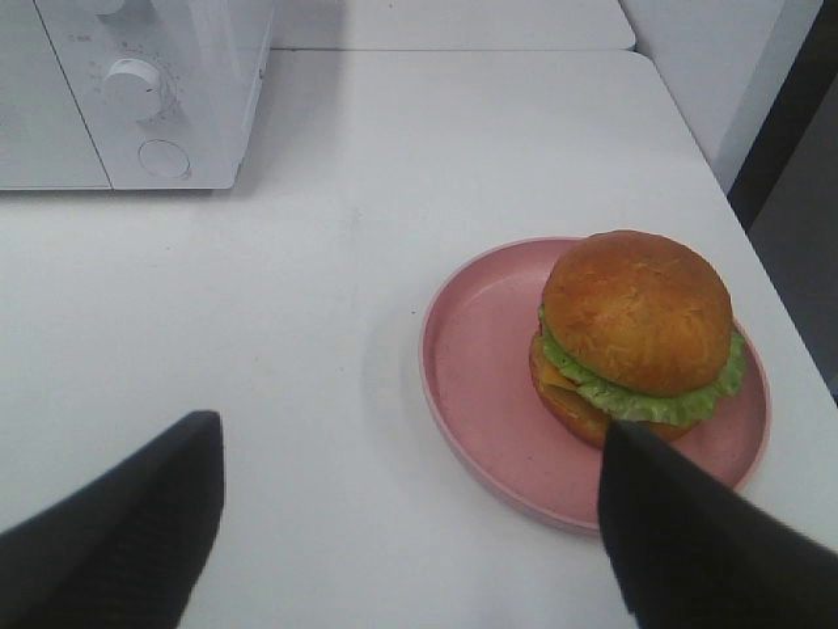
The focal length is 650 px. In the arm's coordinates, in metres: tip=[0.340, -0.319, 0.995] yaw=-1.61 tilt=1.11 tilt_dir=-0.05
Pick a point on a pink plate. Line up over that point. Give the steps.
Pink plate: pixel (485, 379)
Where the gripper would land: below the image
Error right in the image ~ 0.054 m
Error up in the image ~ 0.182 m
Image right, in the arm's axes = (cos(yaw), sin(yaw)) = (cos(-1.61), sin(-1.61)) = (-0.039, -0.999)
Image up, in the arm's axes = (-sin(yaw), cos(yaw)) = (0.999, -0.039)
Move = error right * image right + error up * image up = 0.054 * (-0.039, -0.999) + 0.182 * (0.999, -0.039) = (0.180, -0.061) m
Goal = tip + move = (0.340, -0.319) + (0.180, -0.061) = (0.520, -0.380) m
Distance to move = sqrt(0.180**2 + (-0.061)**2) = 0.190 m
Lined up to begin with (within 0.02 m)? 0.190 >= 0.02, so no
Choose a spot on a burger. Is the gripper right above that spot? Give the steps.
Burger: pixel (637, 334)
Where the gripper would land: below the image
Error right in the image ~ 0.119 m
Error up in the image ~ 0.151 m
Image right, in the arm's axes = (cos(yaw), sin(yaw)) = (cos(-1.61), sin(-1.61)) = (-0.039, -0.999)
Image up, in the arm's axes = (-sin(yaw), cos(yaw)) = (0.999, -0.039)
Move = error right * image right + error up * image up = 0.119 * (-0.039, -0.999) + 0.151 * (0.999, -0.039) = (0.146, -0.125) m
Goal = tip + move = (0.340, -0.319) + (0.146, -0.125) = (0.486, -0.444) m
Distance to move = sqrt(0.146**2 + (-0.125)**2) = 0.192 m
Lined up (within 0.02 m)? 0.192 >= 0.02, so no
